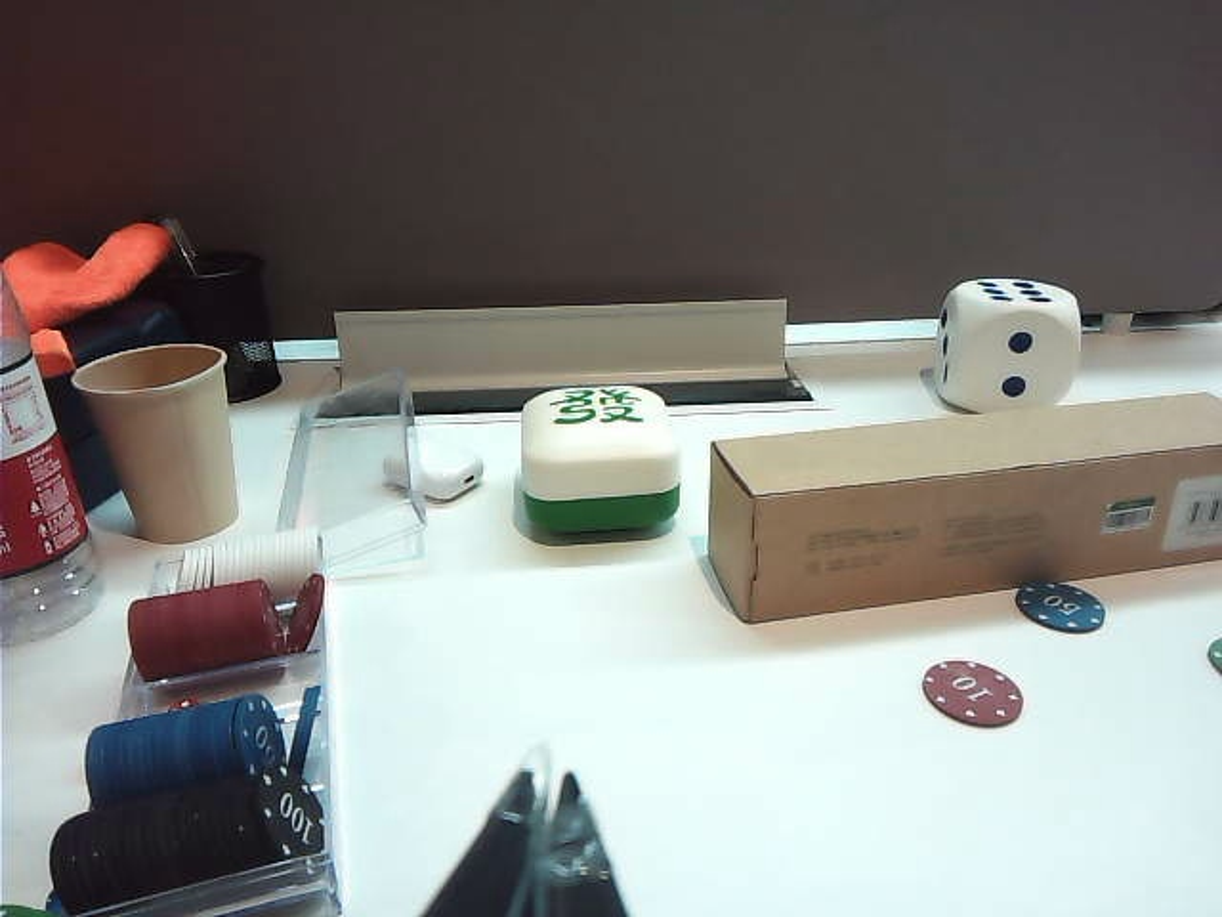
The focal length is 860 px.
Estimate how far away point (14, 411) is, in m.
0.37
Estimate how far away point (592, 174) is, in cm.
68.9
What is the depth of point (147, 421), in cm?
44.7
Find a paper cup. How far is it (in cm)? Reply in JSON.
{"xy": [155, 400], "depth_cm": 44.2}
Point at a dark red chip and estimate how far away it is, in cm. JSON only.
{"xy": [969, 692], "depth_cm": 35.8}
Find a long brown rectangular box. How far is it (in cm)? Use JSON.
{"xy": [829, 520], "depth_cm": 39.0}
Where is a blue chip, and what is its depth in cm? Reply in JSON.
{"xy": [1058, 606], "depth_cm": 41.1}
